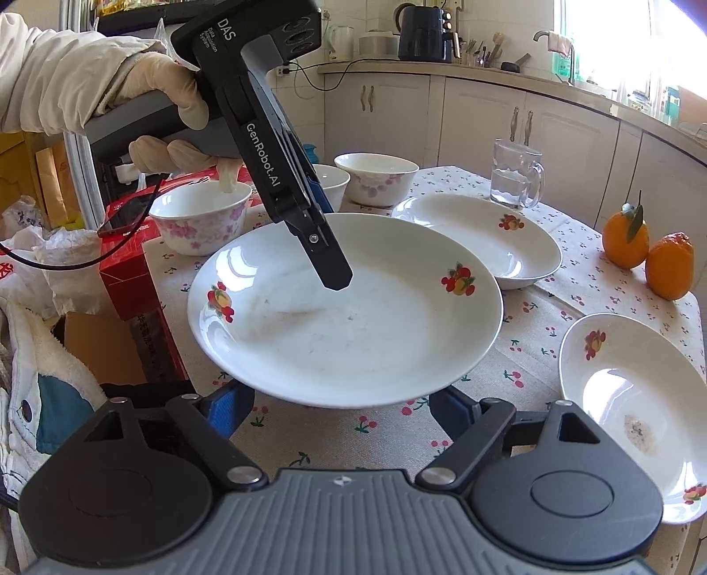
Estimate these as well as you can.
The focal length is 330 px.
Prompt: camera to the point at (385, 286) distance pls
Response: 201 mm

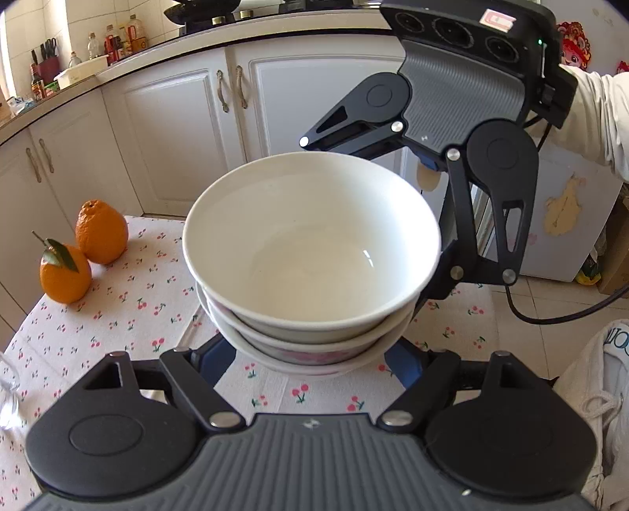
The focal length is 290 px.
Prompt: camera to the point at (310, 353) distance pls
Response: 102 mm

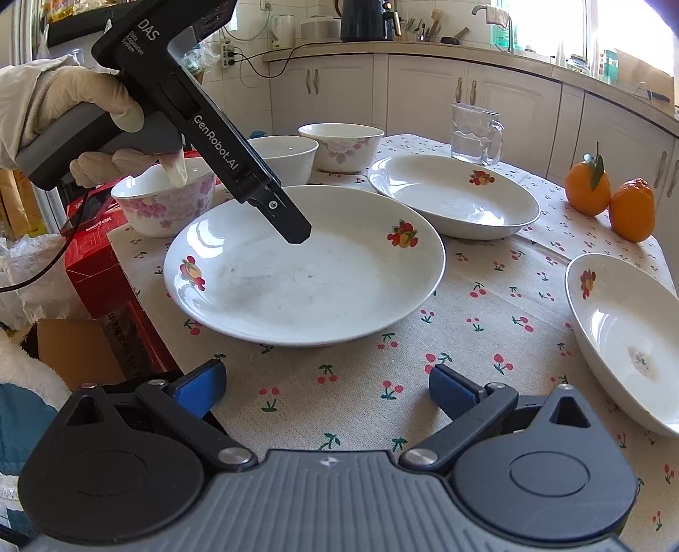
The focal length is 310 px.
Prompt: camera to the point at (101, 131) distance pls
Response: 140 mm

